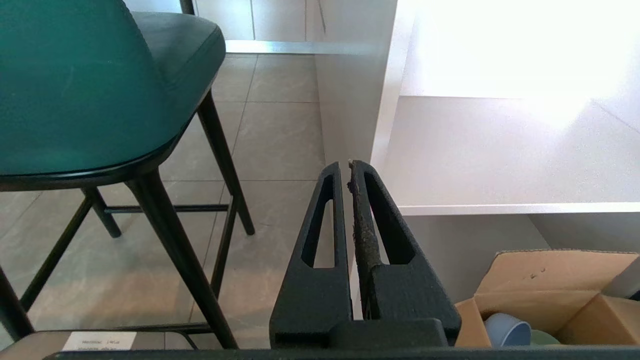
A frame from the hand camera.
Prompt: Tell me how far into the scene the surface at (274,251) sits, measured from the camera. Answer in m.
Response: 0.928 m or so.

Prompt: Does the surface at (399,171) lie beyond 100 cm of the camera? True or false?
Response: False

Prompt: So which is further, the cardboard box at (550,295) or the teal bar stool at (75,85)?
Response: The farther one is the cardboard box.

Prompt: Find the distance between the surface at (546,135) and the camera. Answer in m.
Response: I'd estimate 0.580 m.

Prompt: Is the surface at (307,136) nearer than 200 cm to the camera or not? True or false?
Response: True

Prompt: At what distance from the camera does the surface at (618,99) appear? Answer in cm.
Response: It's 64.9 cm away.

